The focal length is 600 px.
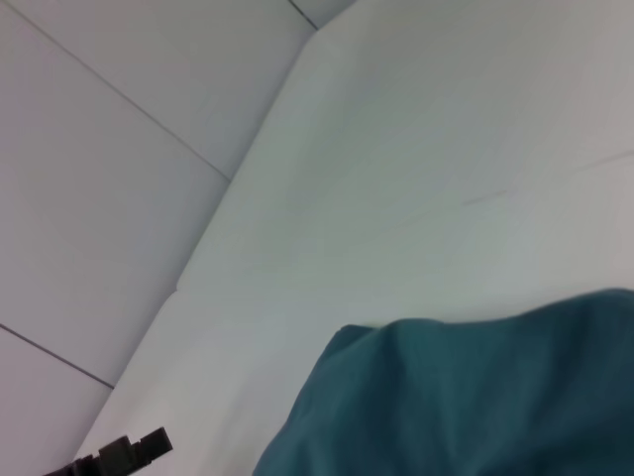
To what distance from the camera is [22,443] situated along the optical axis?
2.574 feet

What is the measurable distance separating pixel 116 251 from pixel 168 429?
1.150 ft

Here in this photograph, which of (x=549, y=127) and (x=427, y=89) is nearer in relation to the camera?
(x=549, y=127)

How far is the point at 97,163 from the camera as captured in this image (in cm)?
89.5

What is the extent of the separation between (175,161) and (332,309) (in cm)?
54.6

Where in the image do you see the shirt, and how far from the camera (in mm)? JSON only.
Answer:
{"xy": [475, 397], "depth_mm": 291}

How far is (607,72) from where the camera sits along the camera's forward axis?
1.454 feet

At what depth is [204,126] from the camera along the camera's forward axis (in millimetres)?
1021

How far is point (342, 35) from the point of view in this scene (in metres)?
1.025

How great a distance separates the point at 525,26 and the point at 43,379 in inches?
28.60

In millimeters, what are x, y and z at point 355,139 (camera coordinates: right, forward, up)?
(39, 722, 122)

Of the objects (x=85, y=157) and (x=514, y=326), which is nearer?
(x=514, y=326)

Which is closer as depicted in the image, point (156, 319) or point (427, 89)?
point (427, 89)

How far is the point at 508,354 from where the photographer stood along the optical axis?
0.949 feet

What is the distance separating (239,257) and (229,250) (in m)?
0.050

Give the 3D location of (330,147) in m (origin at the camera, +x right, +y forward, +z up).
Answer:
(0.010, 0.769, 0.120)

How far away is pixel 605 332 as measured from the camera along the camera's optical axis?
26.6cm

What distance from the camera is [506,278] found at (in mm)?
394
